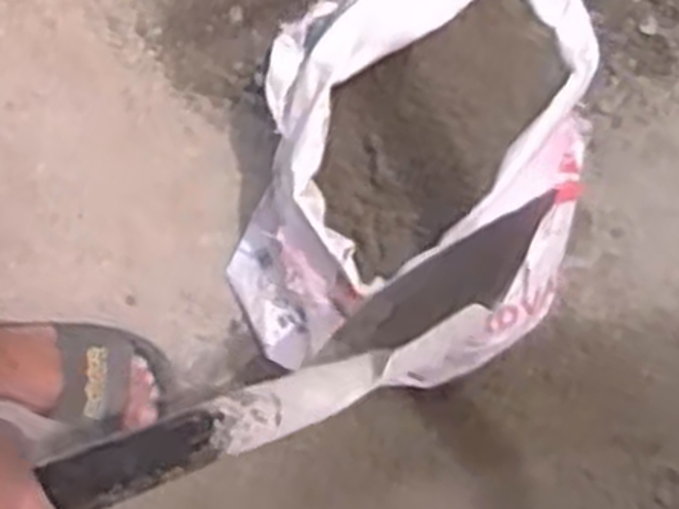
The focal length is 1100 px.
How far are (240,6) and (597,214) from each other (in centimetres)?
47.9

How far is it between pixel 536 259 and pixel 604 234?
0.241 meters

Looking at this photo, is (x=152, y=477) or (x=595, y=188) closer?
(x=152, y=477)

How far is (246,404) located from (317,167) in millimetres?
384

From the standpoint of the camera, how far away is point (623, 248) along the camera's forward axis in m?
1.251

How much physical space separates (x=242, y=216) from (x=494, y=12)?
13.94 inches

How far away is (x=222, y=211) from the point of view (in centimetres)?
120.3

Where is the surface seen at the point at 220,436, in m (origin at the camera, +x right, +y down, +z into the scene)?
(-0.067, 0.102, 0.631)

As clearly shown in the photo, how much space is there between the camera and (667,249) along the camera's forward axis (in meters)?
1.257

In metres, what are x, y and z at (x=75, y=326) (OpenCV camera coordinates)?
(-0.273, 0.074, 1.137)

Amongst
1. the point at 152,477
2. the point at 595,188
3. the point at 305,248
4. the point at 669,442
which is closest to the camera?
the point at 152,477

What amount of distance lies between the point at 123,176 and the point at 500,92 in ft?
1.386

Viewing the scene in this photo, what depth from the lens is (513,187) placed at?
1030 mm

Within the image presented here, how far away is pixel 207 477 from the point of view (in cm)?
113.5

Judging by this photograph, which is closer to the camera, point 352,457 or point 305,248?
point 305,248

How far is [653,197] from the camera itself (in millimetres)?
1273

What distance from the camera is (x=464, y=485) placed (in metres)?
1.124

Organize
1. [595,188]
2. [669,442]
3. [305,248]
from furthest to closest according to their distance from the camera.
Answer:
[595,188] → [669,442] → [305,248]

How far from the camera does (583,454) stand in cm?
111.7

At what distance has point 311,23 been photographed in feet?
3.624

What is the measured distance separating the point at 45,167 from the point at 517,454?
58.5 cm

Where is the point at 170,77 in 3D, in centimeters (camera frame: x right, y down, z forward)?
(-19.6, -20.5, 125.1)
